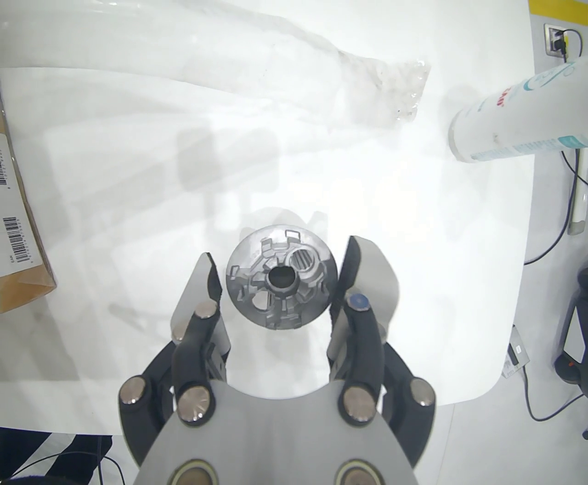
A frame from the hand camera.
1. left or right: which way does the round grey metal disc go to reach the white bottle?
right
2. On the screen, to get to the round grey metal disc, which vertical direction does the white bottle need to take?
down
3. I'm curious, is the round grey metal disc wider than 100 millimeters? Write 1 for yes and 0 for no.
0
